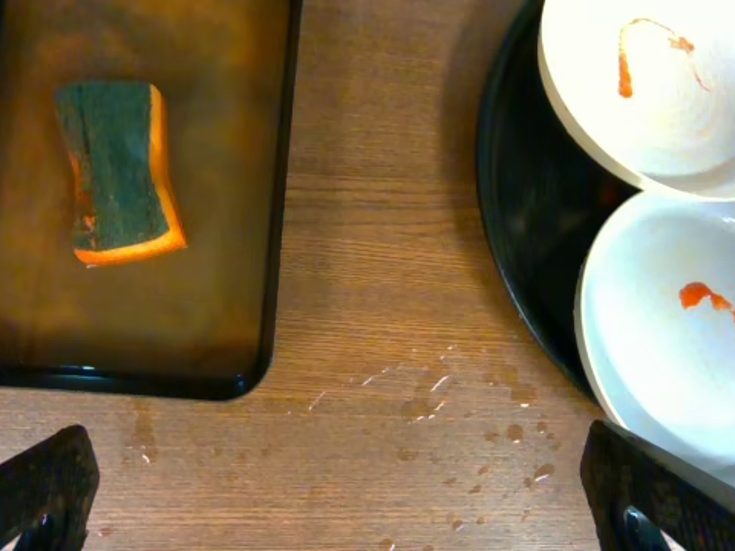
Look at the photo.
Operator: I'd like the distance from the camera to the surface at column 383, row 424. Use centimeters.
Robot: 29.2 centimeters
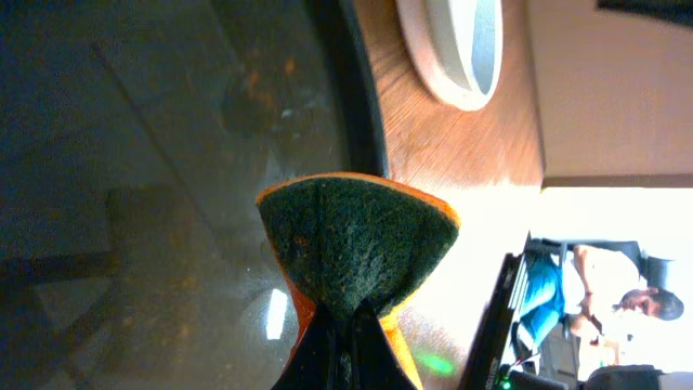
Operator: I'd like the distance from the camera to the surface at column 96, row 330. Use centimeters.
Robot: 11.2 centimeters
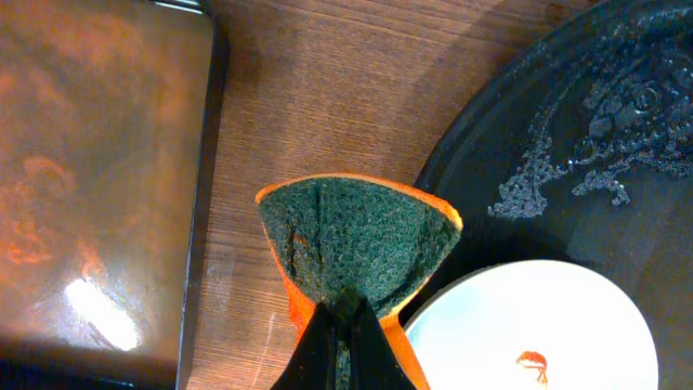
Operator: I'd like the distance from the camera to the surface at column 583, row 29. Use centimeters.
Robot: 18.7 centimeters
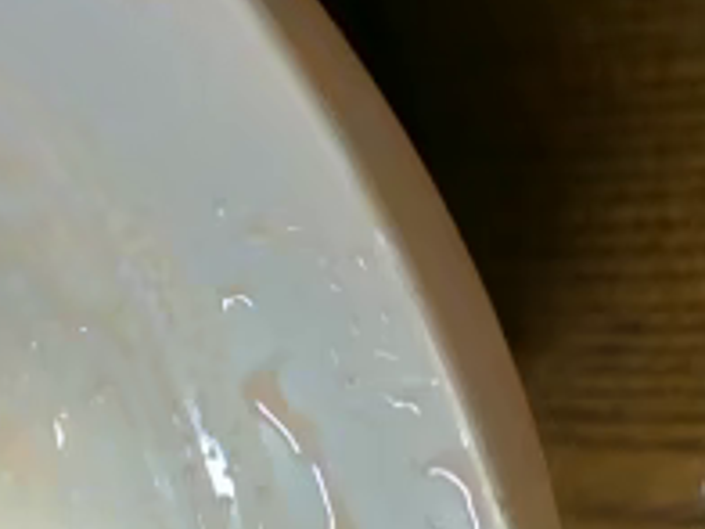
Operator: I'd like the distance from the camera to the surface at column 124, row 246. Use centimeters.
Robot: 12.0 centimeters
